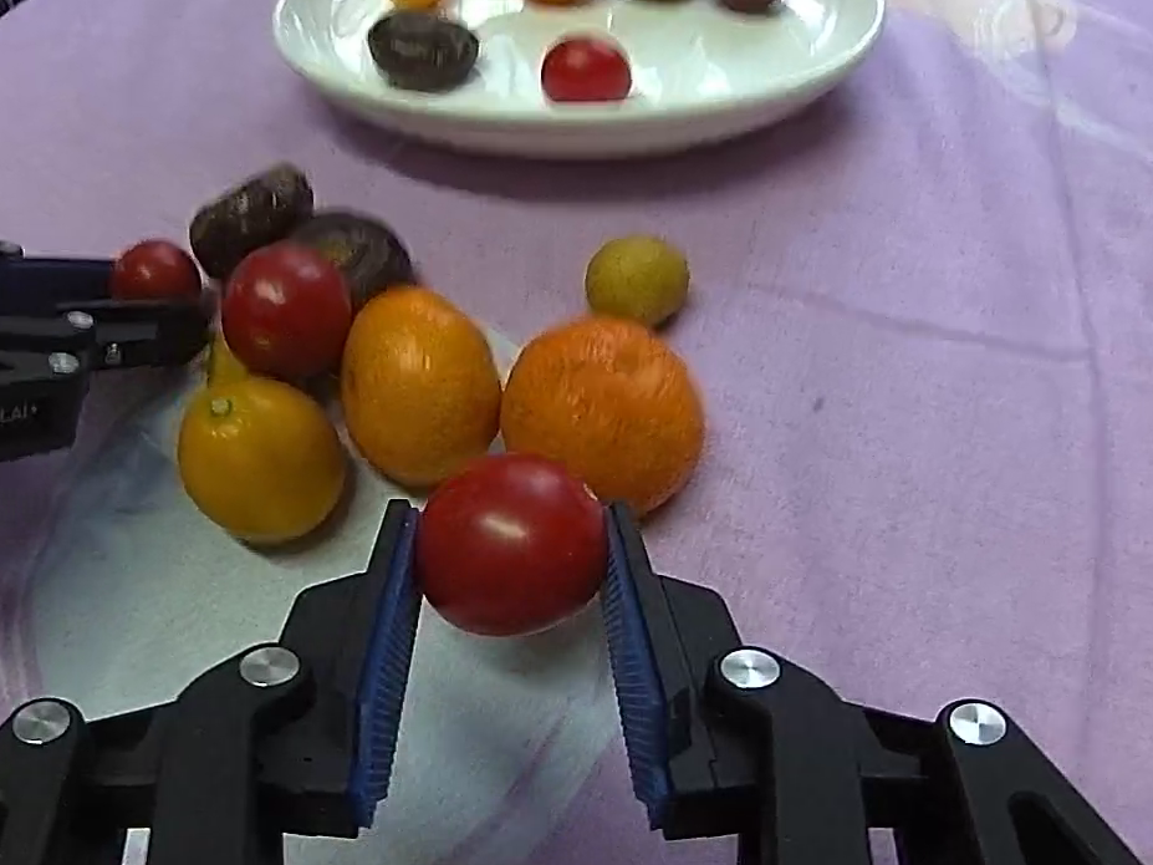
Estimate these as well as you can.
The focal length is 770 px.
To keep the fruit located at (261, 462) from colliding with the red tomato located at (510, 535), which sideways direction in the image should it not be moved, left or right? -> Right.
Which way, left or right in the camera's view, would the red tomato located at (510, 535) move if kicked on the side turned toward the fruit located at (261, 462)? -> Right.
